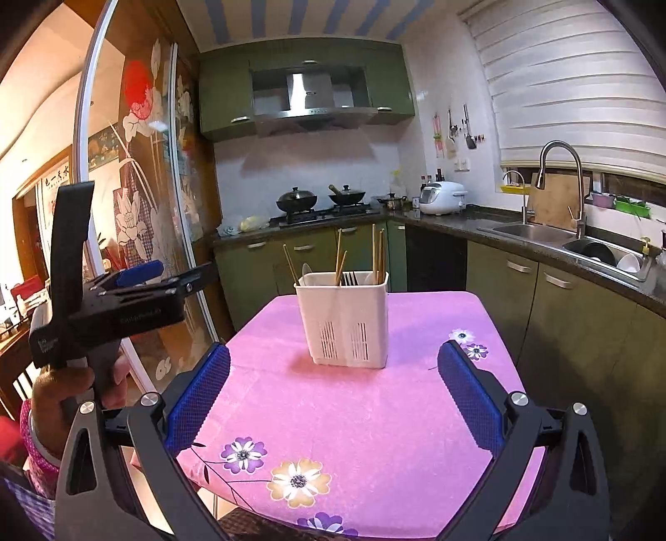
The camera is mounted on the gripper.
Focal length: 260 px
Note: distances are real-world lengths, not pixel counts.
### Now find how far the point at column 440, row 137 is from the point at column 320, row 261. Roughly is fine.
Approximately 1.4 m.

### depth check: the point at column 384, row 287 vs the point at column 400, row 189, which is farther
That would be the point at column 400, row 189.

### In terms of distance to the camera, which is greater: the point at column 202, row 234 or the point at column 272, row 465?
The point at column 202, row 234 lies farther out.

### Is the point at column 518, row 122 out past 0.77 m from the camera? Return a boolean.
true

### Estimate the camera's range to the point at column 320, row 261. Roughly is fine.
Somewhere near 1.8 m.

### Range to the point at column 440, row 137? Roughly is fine.
Its depth is about 1.7 m.

### need distance the point at column 518, row 122 to the point at column 384, row 287
Roughly is fine.
1.6 m

